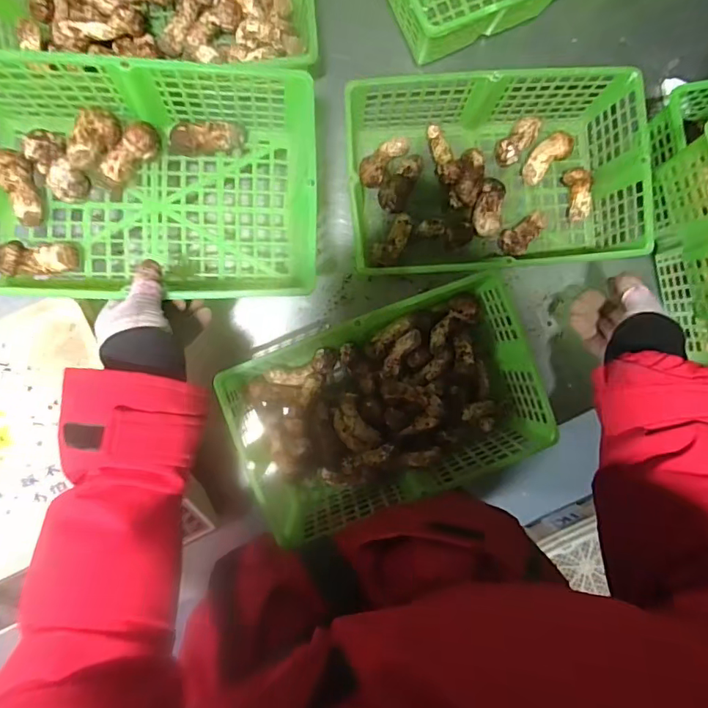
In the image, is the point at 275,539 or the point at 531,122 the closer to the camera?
the point at 275,539

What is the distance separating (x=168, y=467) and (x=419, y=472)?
1.021 ft

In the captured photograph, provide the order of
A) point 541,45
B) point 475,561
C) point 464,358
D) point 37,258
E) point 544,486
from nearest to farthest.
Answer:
point 475,561 < point 37,258 < point 464,358 < point 541,45 < point 544,486

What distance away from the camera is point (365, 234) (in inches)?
25.14

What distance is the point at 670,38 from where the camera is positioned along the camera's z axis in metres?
0.689

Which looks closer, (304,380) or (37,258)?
(37,258)

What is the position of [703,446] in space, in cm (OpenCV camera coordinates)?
(27.7, 7.4, 39.1)

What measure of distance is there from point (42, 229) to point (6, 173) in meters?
0.061

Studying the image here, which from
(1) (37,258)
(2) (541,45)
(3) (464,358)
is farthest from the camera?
(2) (541,45)

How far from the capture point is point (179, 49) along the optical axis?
611 mm

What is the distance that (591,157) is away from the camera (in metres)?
0.651

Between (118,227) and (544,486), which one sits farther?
(544,486)

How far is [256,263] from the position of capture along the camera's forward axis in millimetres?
563

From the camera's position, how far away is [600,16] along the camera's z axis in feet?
2.227

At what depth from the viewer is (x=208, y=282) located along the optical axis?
21.68 inches

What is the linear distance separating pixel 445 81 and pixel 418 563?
513 millimetres

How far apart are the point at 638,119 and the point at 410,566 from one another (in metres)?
0.558

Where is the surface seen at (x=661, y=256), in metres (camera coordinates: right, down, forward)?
(0.407, -0.129, 0.653)

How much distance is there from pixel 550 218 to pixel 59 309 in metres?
0.599

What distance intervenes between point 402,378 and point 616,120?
0.413 meters

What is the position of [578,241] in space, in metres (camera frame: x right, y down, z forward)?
(0.298, -0.149, 0.653)

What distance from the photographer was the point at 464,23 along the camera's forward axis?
0.576 metres

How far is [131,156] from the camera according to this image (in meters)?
0.515
